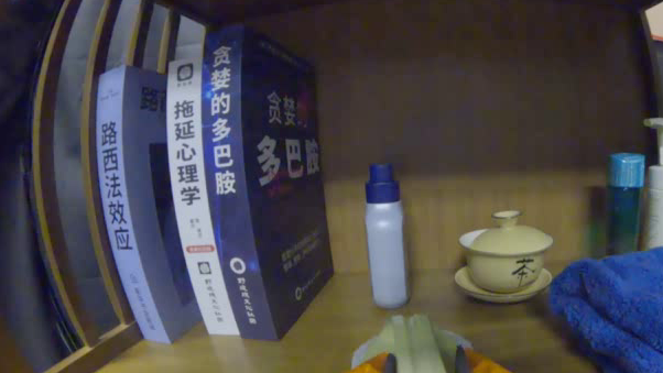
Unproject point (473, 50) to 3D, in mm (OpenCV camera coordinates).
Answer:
(146, -180, 355)

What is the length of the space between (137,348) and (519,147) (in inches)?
17.56

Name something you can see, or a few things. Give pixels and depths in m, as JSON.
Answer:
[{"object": "white bottle", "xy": [386, 236], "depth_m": 0.295}]

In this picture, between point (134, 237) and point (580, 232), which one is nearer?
point (134, 237)

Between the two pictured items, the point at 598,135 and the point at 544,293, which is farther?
the point at 598,135

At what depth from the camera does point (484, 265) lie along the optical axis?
0.271 m

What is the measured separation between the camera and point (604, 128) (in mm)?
327

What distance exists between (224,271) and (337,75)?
0.863 feet

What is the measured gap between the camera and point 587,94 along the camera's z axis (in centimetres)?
32.8

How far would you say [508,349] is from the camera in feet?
0.650

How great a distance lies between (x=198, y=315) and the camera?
302 mm

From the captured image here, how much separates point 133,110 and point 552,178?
0.422 m

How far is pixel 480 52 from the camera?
354 millimetres

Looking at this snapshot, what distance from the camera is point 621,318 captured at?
0.432 feet

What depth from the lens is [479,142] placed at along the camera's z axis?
36.4 centimetres

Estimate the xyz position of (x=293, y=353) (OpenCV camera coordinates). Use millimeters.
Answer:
(-35, 138, 240)

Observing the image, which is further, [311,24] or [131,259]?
[311,24]

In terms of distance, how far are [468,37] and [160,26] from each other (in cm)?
34.3
